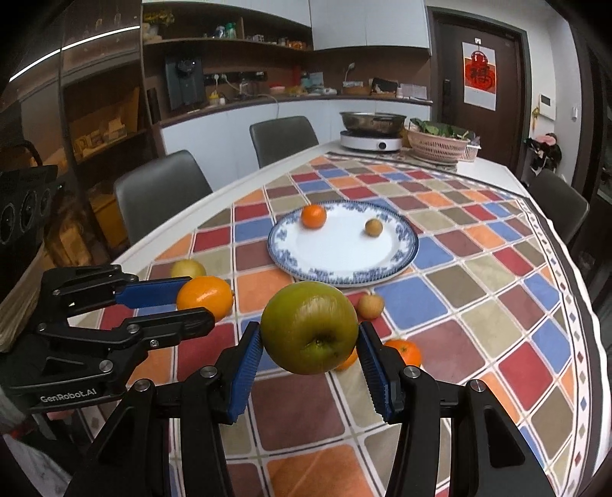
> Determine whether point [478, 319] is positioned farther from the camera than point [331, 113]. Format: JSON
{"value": false}
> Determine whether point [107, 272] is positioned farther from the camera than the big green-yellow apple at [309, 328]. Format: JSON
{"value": true}
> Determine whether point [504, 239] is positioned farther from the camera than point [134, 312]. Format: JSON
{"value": true}
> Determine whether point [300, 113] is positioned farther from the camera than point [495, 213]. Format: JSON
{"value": true}
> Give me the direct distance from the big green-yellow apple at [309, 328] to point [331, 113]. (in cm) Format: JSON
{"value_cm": 216.9}
